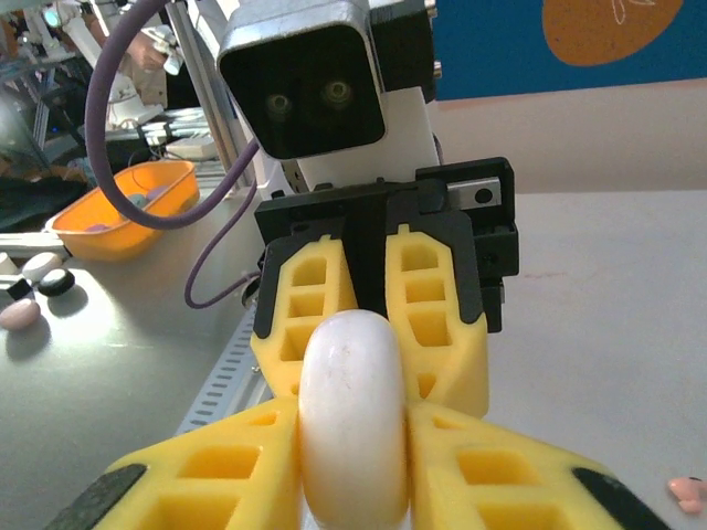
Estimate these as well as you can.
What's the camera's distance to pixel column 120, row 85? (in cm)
120.4 centimeters

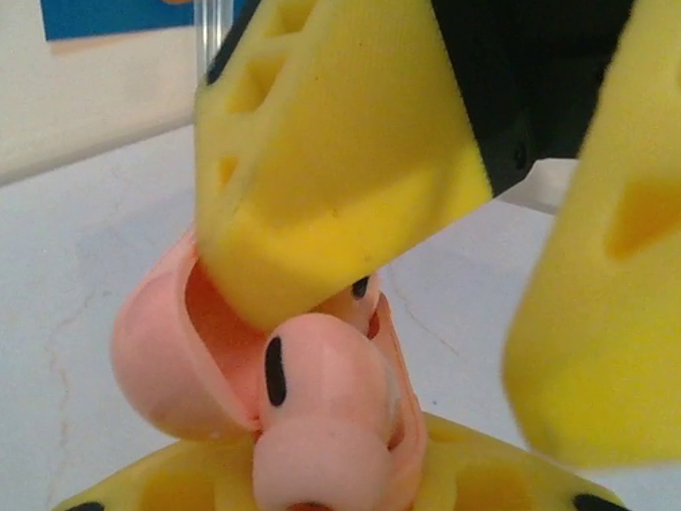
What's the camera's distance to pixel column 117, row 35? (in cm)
65.1 centimeters

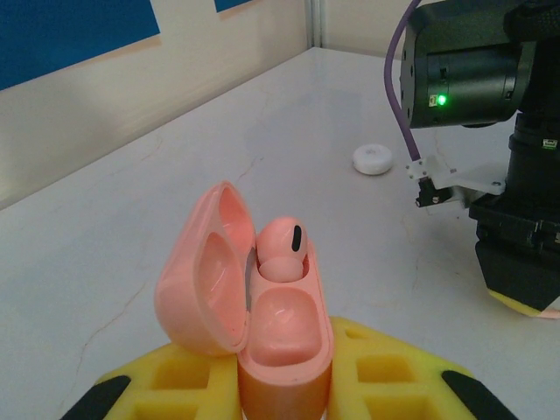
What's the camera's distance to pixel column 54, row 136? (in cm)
50.6 centimeters

